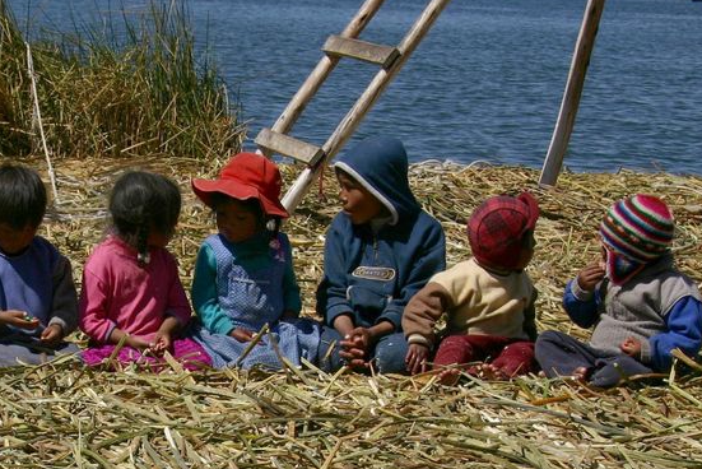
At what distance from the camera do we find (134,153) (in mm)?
9112

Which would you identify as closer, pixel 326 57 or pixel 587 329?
pixel 587 329

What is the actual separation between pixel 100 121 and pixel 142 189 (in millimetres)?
4510

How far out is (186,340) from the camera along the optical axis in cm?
493

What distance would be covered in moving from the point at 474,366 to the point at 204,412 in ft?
3.67

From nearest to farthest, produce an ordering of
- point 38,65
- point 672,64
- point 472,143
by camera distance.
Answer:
point 38,65, point 472,143, point 672,64

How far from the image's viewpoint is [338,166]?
502 cm

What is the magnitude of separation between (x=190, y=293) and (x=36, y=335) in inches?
43.6

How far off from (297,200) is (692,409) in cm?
319

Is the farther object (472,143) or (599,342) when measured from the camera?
(472,143)

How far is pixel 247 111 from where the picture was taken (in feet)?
63.7

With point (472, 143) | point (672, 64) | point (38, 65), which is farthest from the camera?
point (672, 64)

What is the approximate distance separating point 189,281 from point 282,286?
117cm

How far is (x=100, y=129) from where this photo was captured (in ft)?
30.0

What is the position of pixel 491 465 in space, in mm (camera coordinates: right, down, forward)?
(460, 759, 3900)

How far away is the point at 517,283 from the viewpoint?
4.94m

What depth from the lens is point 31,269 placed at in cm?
476

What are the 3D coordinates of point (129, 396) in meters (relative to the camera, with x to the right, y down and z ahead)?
(-0.82, 0.60, 4.45)

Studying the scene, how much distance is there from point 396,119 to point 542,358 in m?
15.6

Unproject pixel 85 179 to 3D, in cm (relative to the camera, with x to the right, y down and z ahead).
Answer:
(-182, -38, 826)

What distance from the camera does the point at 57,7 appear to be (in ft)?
176

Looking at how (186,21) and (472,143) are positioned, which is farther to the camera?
(472,143)

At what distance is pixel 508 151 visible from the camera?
17367 mm
